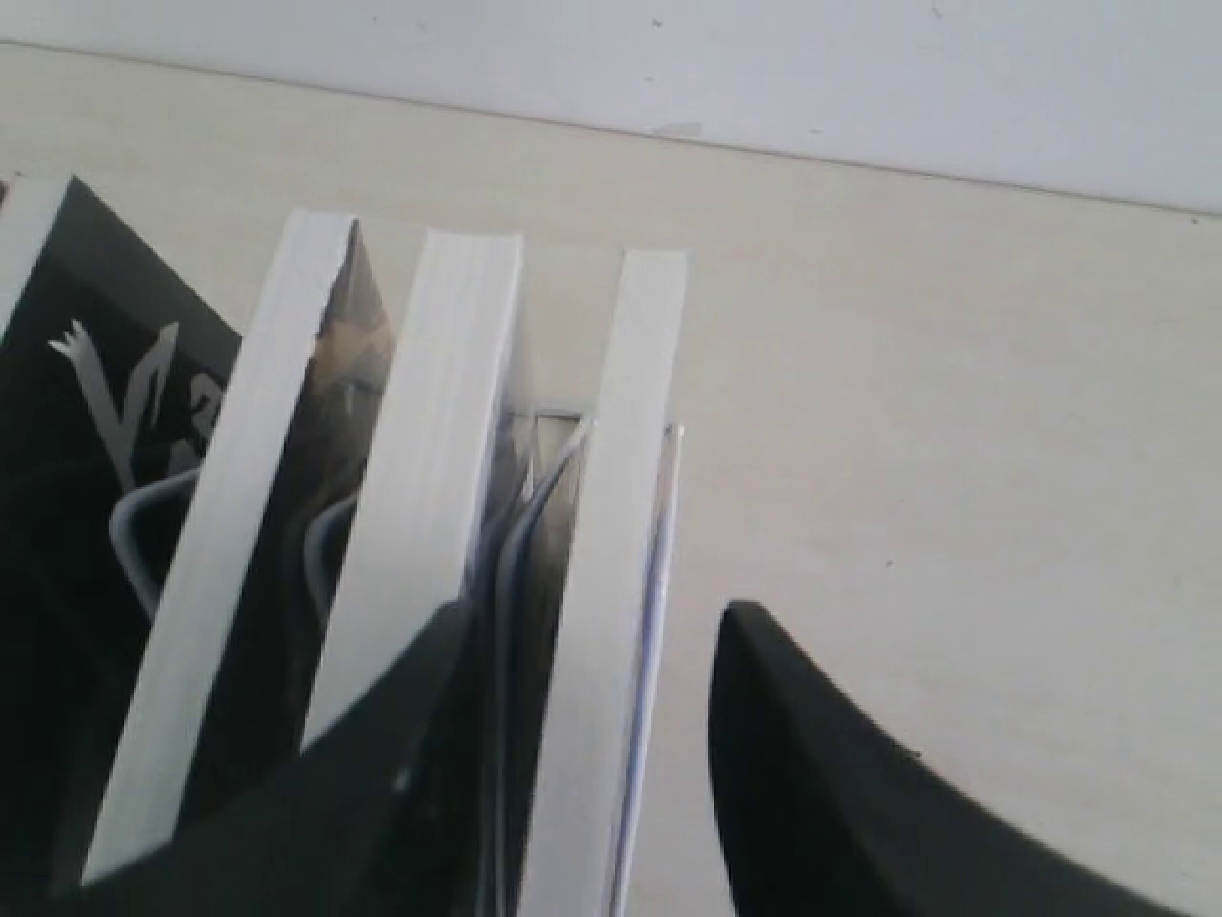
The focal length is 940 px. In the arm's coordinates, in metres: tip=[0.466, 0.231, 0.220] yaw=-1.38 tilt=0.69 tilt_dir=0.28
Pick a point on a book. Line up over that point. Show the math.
Book: pixel (117, 358)
Spot straight below the gripper: (610, 678)
Gap right in the image ~ -0.101 m
Gap up in the image ~ 0.062 m
Image right, in the arm's axes = (cos(yaw), sin(yaw)) = (cos(-1.38), sin(-1.38)) = (0.190, -0.982)
Image up, in the arm's axes = (-sin(yaw), cos(yaw)) = (0.982, 0.190)
Move = gap right * image right + gap up * image up = -0.101 * (0.190, -0.982) + 0.062 * (0.982, 0.190) = (0.042, 0.111) m
New position = tip + move = (0.466, 0.231) + (0.042, 0.111) = (0.508, 0.342) m
Distance to move = sqrt(0.042**2 + 0.111**2) = 0.119 m
Lined up already (within 0.02 m)? 0.119 >= 0.02, so no
